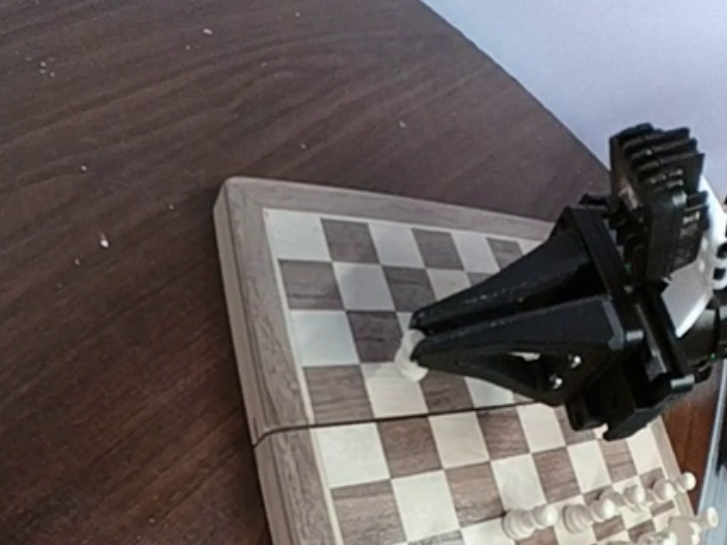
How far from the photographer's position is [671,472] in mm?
340

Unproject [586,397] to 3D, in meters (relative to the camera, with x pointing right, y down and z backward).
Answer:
(0.100, 0.054, -0.239)

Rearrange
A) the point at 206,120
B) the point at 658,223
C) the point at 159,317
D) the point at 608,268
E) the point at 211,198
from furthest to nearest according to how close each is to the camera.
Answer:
the point at 206,120 → the point at 211,198 → the point at 159,317 → the point at 608,268 → the point at 658,223

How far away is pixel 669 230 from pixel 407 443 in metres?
0.154

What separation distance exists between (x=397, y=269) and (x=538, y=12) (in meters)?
0.488

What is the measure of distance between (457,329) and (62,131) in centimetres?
25.1

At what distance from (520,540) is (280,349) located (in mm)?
152

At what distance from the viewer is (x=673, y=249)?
0.173 m

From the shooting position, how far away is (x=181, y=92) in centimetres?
36.4

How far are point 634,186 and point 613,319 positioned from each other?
2.52 inches

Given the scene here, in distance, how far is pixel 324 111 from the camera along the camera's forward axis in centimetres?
42.1

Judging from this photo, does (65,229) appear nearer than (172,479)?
No

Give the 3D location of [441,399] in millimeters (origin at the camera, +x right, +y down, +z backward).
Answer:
(40, 64, -283)

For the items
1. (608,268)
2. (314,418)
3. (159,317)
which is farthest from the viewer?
(159,317)

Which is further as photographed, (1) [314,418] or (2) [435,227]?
(2) [435,227]

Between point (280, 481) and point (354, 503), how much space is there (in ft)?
0.113

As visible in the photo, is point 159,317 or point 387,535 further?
point 159,317

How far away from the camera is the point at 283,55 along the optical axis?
0.443 metres

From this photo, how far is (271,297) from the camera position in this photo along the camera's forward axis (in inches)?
10.70

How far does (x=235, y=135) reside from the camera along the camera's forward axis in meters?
0.363

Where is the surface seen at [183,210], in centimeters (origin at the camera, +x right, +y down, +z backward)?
(-10.0, -3.6, -30.9)

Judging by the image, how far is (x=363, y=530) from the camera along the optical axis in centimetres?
22.4

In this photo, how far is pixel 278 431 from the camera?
234 mm
